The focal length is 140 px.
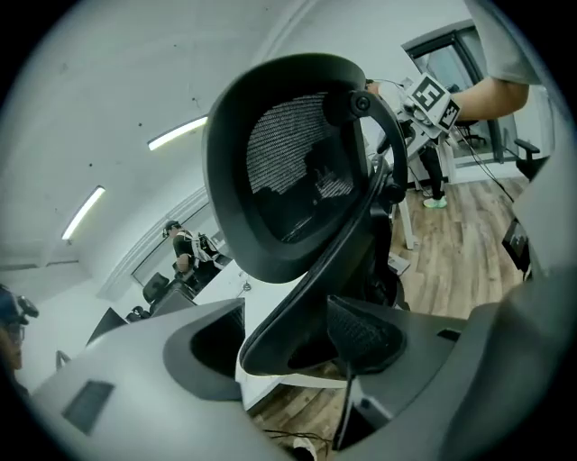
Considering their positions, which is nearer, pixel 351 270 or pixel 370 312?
pixel 370 312

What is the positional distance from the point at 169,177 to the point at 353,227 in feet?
12.413

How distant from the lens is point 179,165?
8.223 feet

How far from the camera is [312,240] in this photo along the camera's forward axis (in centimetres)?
14.6

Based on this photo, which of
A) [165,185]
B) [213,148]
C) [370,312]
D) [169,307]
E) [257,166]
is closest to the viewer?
[370,312]

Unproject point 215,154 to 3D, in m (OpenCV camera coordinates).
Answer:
(-0.056, -0.061, 0.091)

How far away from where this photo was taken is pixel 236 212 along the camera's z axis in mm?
113

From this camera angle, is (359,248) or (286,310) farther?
(359,248)

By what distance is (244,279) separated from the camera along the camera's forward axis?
2.527ft

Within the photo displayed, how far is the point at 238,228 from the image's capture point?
4.66 inches

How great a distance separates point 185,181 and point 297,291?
3.695 meters

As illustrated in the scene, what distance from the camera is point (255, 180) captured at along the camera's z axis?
12.2cm

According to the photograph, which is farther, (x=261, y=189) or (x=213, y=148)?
(x=261, y=189)

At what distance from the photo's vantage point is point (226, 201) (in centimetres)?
10.8

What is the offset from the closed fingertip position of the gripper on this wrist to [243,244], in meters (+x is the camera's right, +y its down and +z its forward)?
(-0.048, -0.042, 0.015)

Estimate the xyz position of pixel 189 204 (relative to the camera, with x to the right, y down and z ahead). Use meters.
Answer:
(-2.274, -0.639, 2.773)

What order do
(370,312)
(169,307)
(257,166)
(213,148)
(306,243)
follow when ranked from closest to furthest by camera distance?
(370,312) → (213,148) → (257,166) → (306,243) → (169,307)

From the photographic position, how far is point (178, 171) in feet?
8.242

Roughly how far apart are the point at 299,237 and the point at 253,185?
7.1cm

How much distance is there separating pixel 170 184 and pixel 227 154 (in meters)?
3.667

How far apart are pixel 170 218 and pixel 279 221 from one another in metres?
3.578

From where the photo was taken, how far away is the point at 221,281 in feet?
3.215

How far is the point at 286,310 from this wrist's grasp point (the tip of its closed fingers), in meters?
0.018

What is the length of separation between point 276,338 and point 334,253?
0.086m

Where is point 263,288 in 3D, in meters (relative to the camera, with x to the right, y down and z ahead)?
(-0.108, 0.265, 0.603)

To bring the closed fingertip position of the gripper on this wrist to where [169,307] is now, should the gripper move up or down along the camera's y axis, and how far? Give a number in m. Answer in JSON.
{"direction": "down", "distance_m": 0.356}

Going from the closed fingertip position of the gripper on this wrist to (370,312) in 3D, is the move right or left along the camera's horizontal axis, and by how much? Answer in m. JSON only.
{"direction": "right", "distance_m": 0.032}
